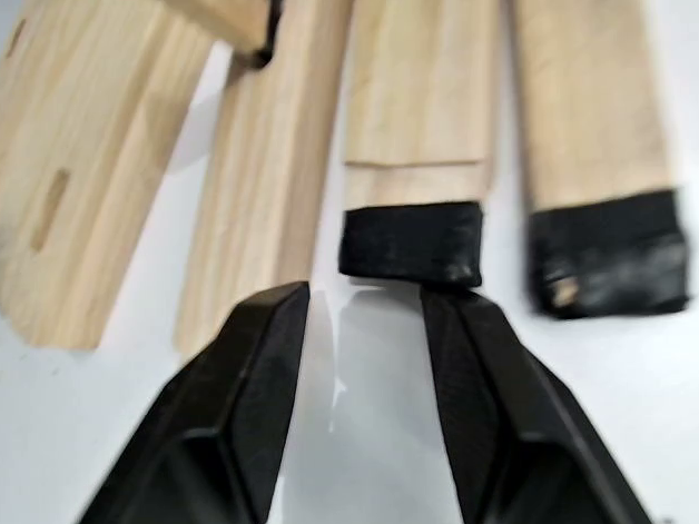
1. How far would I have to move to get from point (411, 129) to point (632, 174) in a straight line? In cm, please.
5.5
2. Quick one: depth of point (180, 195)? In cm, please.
15.4
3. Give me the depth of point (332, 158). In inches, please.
4.9
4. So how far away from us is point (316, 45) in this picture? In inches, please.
4.4
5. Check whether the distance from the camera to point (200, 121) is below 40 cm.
yes
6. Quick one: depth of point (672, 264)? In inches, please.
2.7
